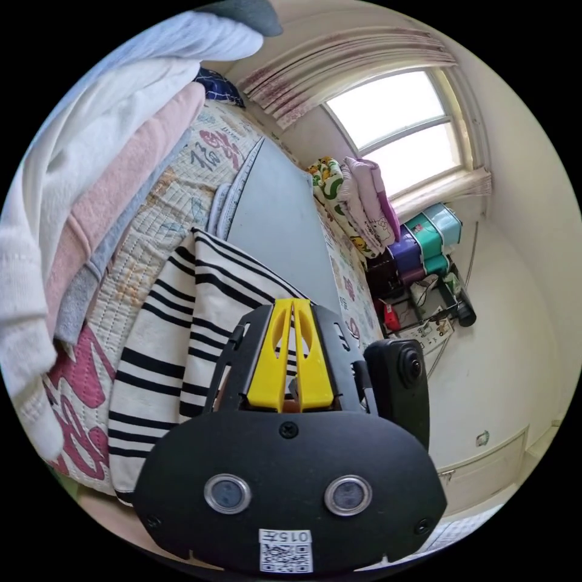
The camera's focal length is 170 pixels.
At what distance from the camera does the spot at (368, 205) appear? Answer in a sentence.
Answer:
I'd say 141.2cm.
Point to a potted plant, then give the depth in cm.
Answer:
I don't see a potted plant.
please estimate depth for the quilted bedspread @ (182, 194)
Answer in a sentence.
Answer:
It's 30.8cm away.
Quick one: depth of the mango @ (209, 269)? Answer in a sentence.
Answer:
I can't answer that: there isn't a mango in the photo.
